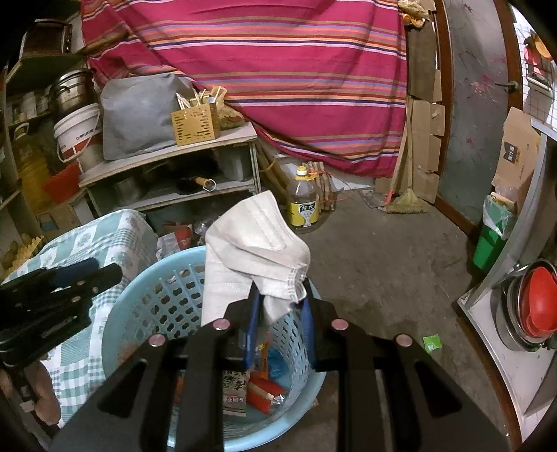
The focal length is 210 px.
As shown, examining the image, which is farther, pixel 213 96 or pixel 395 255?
pixel 395 255

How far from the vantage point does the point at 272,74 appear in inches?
32.15

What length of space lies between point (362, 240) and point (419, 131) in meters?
0.87

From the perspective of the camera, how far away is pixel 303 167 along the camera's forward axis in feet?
3.25

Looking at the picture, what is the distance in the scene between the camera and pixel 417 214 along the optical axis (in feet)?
3.84

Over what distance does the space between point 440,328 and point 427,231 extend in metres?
0.62

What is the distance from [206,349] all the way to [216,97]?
2.572ft

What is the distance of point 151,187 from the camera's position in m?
0.88

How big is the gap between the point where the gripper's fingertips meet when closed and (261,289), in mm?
23

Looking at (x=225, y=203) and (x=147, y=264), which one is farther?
(x=225, y=203)

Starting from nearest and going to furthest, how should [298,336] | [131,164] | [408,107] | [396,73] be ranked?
[298,336] → [131,164] → [396,73] → [408,107]

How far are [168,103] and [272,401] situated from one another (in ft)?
2.94

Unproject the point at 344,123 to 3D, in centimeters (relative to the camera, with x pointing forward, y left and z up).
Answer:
(103.0, -35.7, 57.3)

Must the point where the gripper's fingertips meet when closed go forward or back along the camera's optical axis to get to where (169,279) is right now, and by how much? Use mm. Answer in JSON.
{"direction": "forward", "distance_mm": 133}

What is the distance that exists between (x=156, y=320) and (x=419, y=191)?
5.144 ft

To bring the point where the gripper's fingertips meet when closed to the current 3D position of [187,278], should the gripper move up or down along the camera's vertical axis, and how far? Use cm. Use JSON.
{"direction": "down", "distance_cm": 3.5}

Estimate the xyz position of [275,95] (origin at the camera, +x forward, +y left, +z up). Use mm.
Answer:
(881, 18, 631)

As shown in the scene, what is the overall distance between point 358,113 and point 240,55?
695 millimetres

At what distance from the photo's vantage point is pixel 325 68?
83.2 cm

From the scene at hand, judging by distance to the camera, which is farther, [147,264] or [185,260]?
[147,264]

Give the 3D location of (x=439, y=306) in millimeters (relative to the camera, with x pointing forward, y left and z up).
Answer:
(655, -656, -322)

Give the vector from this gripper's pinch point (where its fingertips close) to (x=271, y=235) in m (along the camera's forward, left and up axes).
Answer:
(0.001, 0.006, 0.032)

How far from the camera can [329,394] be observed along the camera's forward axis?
42.3 centimetres

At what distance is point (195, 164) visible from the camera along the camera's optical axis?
873 millimetres

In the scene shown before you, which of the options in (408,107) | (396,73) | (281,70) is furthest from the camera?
(408,107)

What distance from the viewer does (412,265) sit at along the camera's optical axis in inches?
33.69

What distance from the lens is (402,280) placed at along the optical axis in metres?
0.80
